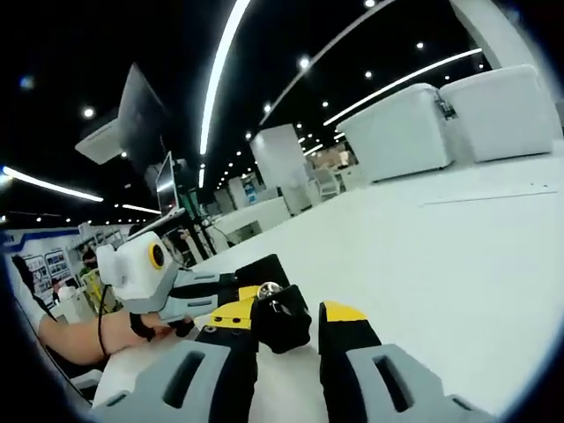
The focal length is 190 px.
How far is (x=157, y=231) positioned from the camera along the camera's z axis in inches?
22.47

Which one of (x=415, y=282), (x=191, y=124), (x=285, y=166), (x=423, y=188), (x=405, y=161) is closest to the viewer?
(x=415, y=282)

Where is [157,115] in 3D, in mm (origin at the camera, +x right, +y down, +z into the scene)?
(-521, -378, 510)

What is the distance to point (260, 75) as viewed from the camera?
263.5cm

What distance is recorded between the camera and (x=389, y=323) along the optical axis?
0.105 meters

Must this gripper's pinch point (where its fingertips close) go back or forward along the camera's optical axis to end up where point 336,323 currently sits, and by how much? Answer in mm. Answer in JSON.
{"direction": "back", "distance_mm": 54}

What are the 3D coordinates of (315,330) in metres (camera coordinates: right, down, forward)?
(0.020, 0.097, 0.131)

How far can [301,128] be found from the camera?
4878 mm

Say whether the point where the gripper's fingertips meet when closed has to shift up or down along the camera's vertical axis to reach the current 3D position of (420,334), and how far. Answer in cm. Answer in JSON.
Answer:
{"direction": "down", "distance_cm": 2.5}

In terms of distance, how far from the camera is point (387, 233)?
0.253 m

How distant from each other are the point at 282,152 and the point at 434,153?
4552 mm

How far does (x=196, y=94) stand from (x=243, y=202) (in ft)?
9.630

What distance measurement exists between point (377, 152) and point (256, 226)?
1.669 meters

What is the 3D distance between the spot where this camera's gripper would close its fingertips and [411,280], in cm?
9.9

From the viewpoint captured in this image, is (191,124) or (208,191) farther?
(208,191)

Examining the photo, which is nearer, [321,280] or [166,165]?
[321,280]

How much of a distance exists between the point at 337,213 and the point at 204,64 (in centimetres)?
275.8

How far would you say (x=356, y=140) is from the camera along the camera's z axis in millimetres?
662

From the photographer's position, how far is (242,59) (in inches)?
81.99

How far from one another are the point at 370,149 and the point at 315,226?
1.324 ft

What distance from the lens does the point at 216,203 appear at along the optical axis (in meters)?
4.801

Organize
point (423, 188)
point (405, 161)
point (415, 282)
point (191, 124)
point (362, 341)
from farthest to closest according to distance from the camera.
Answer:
point (191, 124)
point (405, 161)
point (423, 188)
point (415, 282)
point (362, 341)

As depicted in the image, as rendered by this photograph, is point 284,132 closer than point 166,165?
No

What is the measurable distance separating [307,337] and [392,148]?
2.145ft

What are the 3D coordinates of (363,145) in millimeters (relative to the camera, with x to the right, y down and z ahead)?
(281, -260, 651)

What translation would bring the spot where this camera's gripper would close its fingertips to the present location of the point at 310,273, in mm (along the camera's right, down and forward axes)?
(14, 25, 107)

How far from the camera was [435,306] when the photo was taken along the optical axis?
93 millimetres
